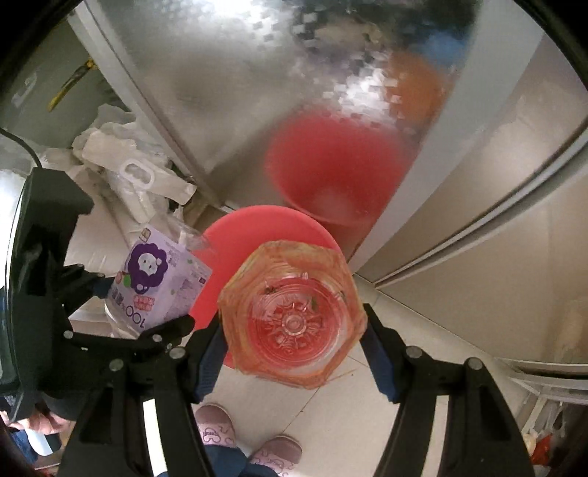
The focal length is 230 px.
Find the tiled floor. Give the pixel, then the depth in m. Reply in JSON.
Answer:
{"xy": [331, 422], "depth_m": 0.398}

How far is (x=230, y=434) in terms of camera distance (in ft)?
1.236

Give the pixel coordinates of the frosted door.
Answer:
(221, 92)

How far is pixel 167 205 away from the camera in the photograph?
0.393 m

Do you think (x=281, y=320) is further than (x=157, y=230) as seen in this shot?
No

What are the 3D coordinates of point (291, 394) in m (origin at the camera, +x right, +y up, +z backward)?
(-0.009, -0.320, -0.425)

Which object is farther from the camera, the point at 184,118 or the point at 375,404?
the point at 375,404

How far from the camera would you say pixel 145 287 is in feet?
0.386

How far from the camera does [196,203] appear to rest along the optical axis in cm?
44.9

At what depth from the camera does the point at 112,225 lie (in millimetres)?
323

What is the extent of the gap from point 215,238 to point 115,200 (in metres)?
0.278

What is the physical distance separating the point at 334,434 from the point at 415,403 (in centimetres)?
52.1

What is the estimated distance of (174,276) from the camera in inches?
4.86

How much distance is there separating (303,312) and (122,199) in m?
0.415

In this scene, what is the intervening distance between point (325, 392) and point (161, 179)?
1.754 ft

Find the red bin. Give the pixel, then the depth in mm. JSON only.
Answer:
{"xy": [257, 235], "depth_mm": 312}

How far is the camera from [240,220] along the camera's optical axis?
27.2 cm

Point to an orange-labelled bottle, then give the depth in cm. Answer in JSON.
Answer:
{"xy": [290, 316], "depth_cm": 9.1}

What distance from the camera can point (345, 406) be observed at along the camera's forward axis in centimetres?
40.6

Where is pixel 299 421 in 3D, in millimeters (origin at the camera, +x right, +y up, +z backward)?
(9, -390, -405)

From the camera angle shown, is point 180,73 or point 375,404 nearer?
point 180,73
